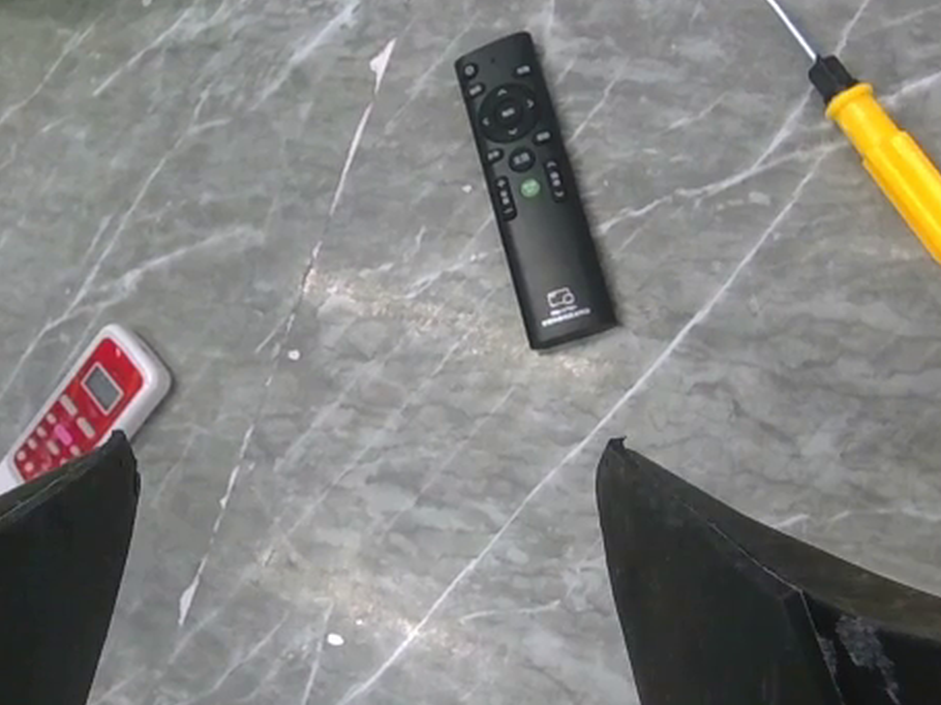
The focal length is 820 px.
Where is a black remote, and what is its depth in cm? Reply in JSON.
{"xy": [563, 294], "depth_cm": 35.8}
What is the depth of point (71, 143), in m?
0.509
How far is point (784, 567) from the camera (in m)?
0.090
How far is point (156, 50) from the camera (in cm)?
49.4
